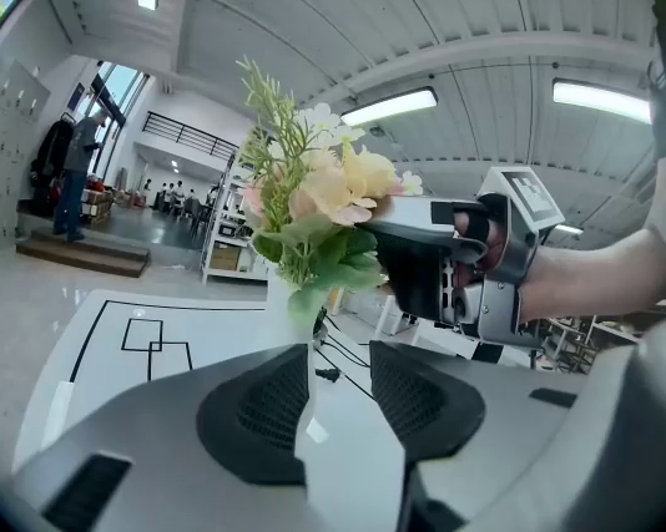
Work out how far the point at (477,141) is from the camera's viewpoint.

177.3 cm.

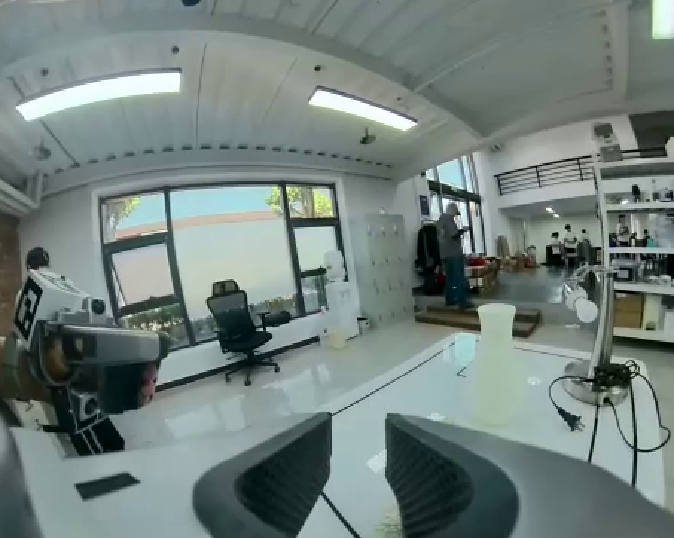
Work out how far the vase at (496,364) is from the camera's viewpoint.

28.0 cm.

